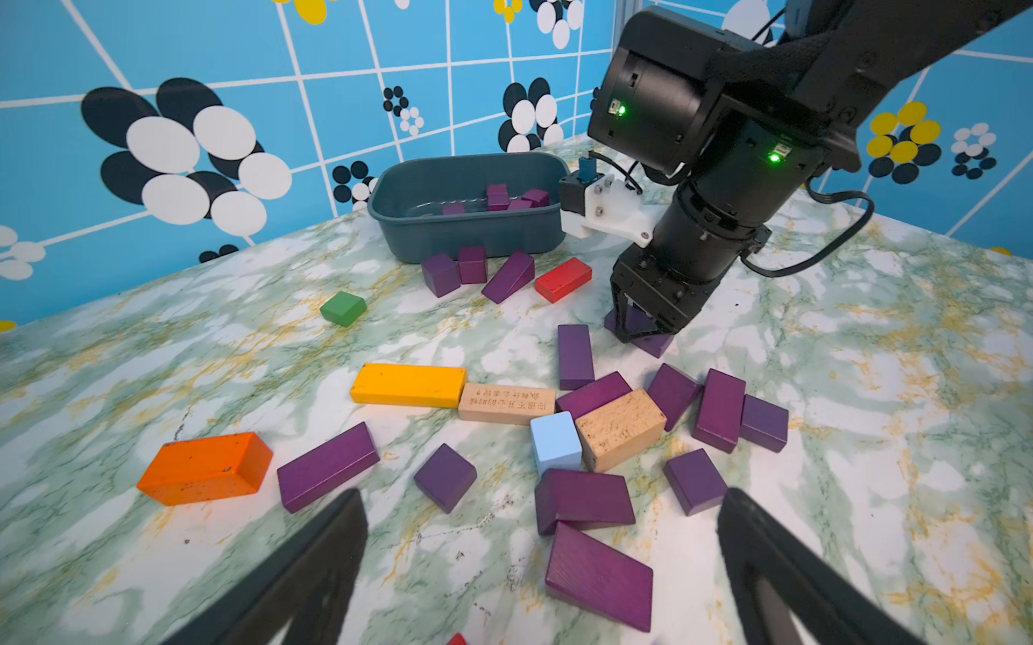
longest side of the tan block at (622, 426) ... 2.5 inches.
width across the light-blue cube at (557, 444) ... 1.2 inches.
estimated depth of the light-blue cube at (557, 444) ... 9.6 inches.
